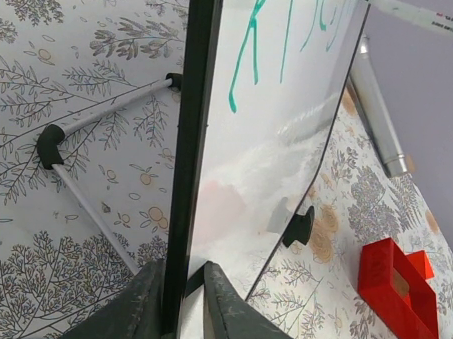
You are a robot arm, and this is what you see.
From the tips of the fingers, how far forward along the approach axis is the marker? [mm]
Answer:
168
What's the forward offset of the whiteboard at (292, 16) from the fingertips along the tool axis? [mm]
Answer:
55
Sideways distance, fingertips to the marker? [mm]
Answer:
141 right
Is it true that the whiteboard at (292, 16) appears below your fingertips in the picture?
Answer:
no
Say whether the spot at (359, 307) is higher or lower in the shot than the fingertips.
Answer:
lower
